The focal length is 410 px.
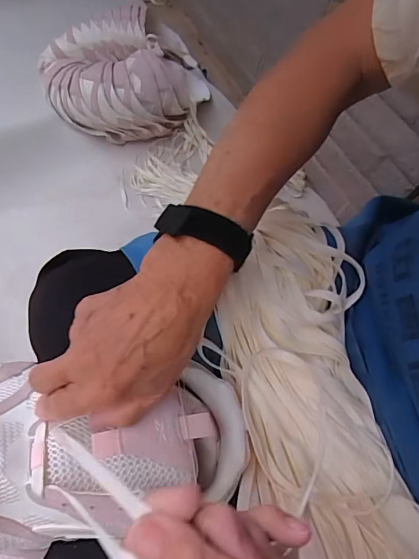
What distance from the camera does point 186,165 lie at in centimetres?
92.2

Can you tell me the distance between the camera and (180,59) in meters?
0.975

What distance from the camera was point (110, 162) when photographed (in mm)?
890

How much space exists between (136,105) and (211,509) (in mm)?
776

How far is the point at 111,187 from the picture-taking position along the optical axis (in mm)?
876

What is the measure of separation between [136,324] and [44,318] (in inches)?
5.59

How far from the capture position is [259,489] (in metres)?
0.327

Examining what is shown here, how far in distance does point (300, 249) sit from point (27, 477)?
0.266 meters

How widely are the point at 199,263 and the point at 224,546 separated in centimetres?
14.0

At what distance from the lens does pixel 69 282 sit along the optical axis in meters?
0.353

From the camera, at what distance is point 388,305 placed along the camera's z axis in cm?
31.3

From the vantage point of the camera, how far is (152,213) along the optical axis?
0.862 m

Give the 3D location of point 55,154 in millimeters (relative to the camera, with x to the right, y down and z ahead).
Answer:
(-355, -290, 870)

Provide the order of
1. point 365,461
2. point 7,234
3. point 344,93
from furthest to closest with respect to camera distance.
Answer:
point 7,234 > point 365,461 > point 344,93

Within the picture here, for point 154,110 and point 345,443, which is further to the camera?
point 154,110

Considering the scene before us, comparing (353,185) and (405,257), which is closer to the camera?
(405,257)

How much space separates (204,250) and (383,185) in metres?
0.598

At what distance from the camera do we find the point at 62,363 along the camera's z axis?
25.4cm

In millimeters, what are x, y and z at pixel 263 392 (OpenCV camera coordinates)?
(38, 85, 338)

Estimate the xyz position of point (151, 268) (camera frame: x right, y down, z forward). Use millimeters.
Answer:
(-39, -8, 263)

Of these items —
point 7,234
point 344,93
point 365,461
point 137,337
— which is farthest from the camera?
point 7,234

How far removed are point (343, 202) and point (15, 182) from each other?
70.2 centimetres

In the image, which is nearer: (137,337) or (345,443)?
(137,337)
